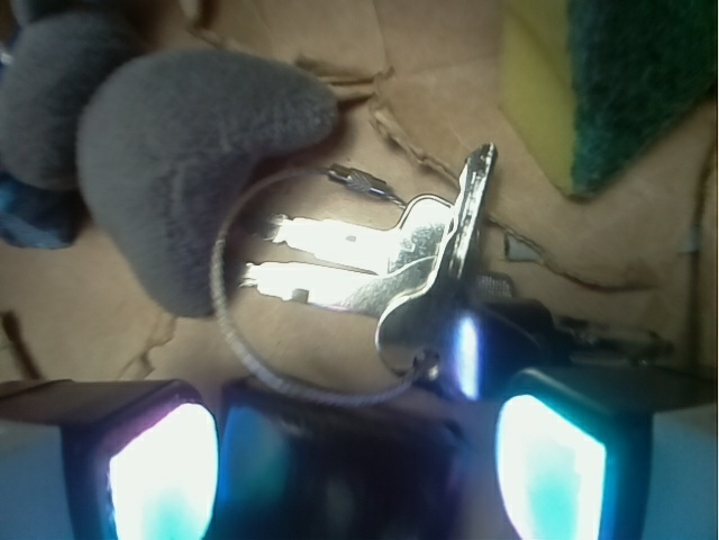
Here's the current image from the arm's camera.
Q: what is distance of the spot at (189,278) to the camera
A: approx. 7.6 centimeters
Q: what is distance of the spot at (677,338) to the camera
A: approx. 7.3 centimeters
Q: what is distance of the spot at (143,78) to the camera
A: approx. 6.3 centimeters
Q: what is distance of the spot at (701,318) to the camera
A: approx. 7.1 centimeters
Q: what is distance of the spot at (244,88) to the camera
A: approx. 6.8 centimeters
Q: what is distance of the spot at (473,38) to the camera
A: approx. 9.0 centimeters
Q: Compute the depth of the spot at (19,360) in camera coordinates.
A: approx. 9.8 centimeters
